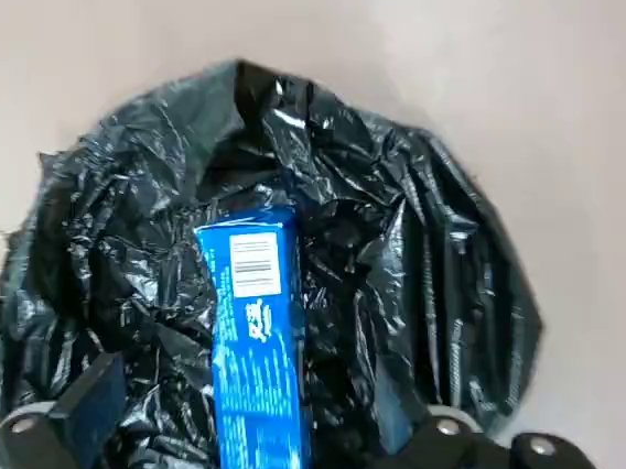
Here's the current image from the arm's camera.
To remove the part of the black bag at (x=419, y=300) from the shot by discarding one half, right or left, which half goes?
Right

Between the black bag at (x=419, y=300) and the image centre, which has the smaller pixel x-coordinate, the centre or the object?
The centre

